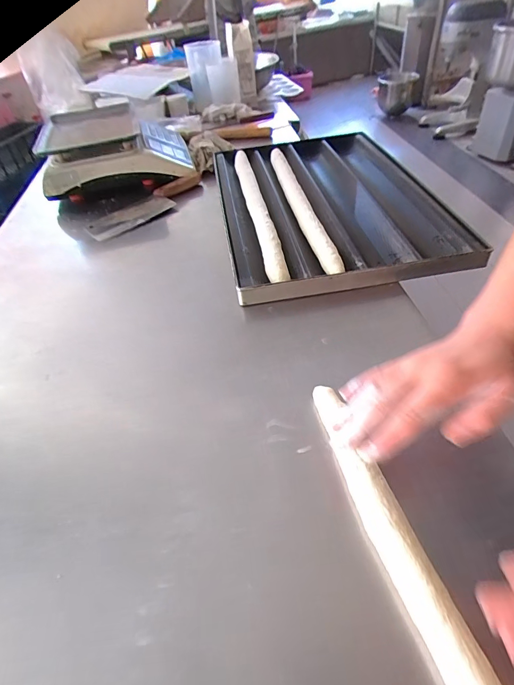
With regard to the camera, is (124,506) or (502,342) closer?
(502,342)

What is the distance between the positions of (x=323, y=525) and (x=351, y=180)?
2.479 ft

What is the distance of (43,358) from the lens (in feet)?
1.813

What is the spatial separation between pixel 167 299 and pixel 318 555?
17.08 inches

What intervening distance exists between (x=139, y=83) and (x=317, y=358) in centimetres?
142.1

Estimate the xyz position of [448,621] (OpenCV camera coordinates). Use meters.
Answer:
(0.138, 0.201, 0.275)

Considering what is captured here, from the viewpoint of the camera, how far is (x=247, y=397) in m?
0.470

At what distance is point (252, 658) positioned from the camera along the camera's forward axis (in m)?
0.293

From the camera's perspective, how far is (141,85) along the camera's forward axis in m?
1.415

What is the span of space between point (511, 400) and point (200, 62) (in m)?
1.664

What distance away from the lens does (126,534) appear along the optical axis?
363 mm

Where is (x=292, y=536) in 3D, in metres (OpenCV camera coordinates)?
(0.032, 0.178, 0.351)

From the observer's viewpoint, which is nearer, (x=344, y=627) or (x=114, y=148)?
(x=344, y=627)

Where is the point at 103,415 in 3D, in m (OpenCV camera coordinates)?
(-0.186, 0.089, 0.464)

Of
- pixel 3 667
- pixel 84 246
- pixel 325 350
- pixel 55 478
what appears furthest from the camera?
pixel 84 246

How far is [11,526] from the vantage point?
1.253 feet

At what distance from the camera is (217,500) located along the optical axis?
37.7 cm

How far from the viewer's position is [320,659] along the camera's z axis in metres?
0.292

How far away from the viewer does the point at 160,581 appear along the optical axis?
0.333m

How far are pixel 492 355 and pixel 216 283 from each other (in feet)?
1.449

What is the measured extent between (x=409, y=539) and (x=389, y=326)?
291mm

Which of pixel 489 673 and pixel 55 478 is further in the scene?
pixel 55 478

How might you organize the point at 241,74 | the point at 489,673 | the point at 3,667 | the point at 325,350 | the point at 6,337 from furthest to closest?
the point at 241,74, the point at 6,337, the point at 325,350, the point at 3,667, the point at 489,673
